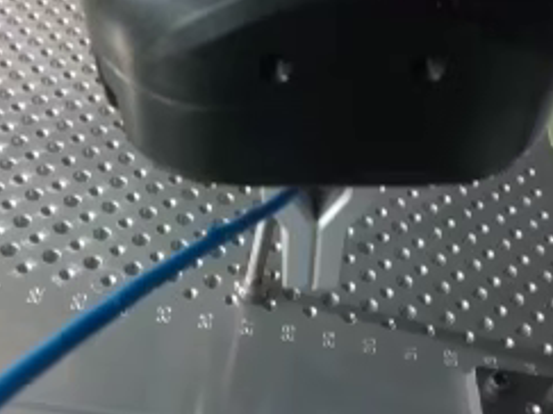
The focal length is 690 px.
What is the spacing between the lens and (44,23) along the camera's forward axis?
48.1cm

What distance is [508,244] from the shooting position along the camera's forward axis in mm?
400

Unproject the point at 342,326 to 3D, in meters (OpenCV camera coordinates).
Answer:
(0.032, 0.059, 0.336)

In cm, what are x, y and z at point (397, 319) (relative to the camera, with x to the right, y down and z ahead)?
(6.0, 5.6, 34.5)

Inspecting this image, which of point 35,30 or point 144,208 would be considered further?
point 35,30

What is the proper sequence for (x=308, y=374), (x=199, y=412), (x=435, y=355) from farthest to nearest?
(x=435, y=355), (x=308, y=374), (x=199, y=412)

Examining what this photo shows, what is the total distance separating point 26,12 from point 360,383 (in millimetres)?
348

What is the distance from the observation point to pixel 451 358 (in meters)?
0.334

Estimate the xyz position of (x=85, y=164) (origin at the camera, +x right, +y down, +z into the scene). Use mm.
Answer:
(-107, -24, 386)

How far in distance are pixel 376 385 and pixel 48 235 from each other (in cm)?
17.7

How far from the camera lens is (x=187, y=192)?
0.387m

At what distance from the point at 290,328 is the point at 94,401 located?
97mm

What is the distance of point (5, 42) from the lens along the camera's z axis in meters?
0.457

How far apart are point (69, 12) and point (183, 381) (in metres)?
0.309

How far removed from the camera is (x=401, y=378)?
0.320 meters

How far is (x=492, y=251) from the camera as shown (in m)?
0.393

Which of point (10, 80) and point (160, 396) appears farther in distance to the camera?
point (10, 80)

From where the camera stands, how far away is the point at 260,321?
330 millimetres

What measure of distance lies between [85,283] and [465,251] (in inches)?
8.14

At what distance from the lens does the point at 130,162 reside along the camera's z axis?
1.296 ft

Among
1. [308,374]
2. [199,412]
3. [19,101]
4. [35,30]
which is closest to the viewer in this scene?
[199,412]

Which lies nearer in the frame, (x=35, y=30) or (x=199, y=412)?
(x=199, y=412)
